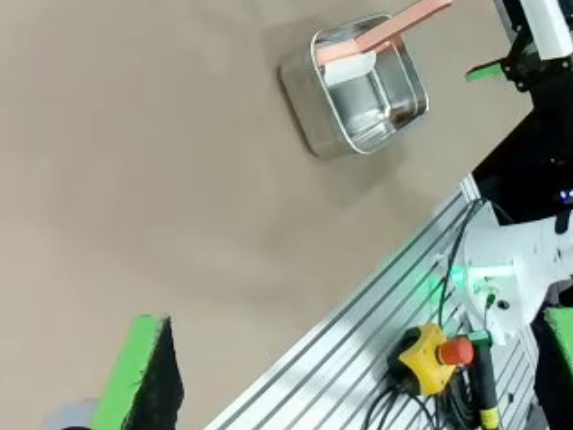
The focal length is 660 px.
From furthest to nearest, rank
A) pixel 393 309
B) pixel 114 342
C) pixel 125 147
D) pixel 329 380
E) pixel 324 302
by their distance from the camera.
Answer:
pixel 393 309 > pixel 329 380 > pixel 324 302 > pixel 125 147 > pixel 114 342

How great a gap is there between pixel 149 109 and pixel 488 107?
0.648 metres

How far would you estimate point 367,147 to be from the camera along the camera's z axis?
64.5 centimetres

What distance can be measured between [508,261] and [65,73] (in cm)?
82.0

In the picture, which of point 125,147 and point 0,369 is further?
point 125,147

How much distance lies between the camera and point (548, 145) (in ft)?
7.135

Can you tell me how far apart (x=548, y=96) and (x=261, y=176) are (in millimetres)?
1750

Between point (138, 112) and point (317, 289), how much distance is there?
237 mm

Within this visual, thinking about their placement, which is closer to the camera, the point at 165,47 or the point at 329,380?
the point at 165,47

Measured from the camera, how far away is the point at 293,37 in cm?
66.6

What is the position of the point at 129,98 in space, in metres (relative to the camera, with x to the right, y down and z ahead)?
(-0.124, -0.089, 0.500)

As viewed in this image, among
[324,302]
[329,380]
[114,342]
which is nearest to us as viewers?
[114,342]

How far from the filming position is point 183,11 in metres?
0.556

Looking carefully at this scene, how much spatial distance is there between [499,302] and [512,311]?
2.9 cm

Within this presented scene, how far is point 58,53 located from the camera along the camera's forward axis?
458 mm

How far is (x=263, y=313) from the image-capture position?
1.837 feet

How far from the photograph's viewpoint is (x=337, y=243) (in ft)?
2.130

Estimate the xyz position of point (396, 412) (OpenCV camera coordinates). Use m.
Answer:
(0.153, 0.286, 0.906)

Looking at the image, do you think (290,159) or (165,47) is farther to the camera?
(290,159)

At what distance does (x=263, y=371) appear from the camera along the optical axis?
546 millimetres

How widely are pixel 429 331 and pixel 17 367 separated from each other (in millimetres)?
656

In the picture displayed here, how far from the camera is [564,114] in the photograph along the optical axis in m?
2.028

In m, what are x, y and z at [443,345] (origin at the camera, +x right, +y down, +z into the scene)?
(0.218, 0.188, 0.897)
